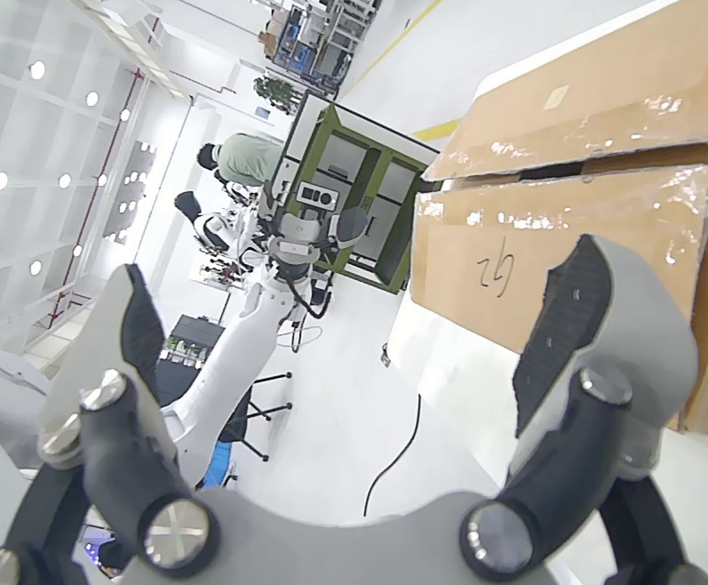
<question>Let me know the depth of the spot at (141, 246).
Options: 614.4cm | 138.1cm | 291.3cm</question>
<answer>614.4cm</answer>
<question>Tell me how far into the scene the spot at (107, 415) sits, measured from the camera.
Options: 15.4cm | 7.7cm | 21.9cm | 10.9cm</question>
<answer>7.7cm</answer>
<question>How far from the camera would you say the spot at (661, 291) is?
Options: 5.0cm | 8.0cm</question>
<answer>8.0cm</answer>
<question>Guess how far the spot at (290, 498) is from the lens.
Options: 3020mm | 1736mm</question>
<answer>3020mm</answer>
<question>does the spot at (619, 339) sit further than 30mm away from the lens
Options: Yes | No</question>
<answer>Yes</answer>
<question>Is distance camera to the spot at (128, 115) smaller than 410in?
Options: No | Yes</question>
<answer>Yes</answer>
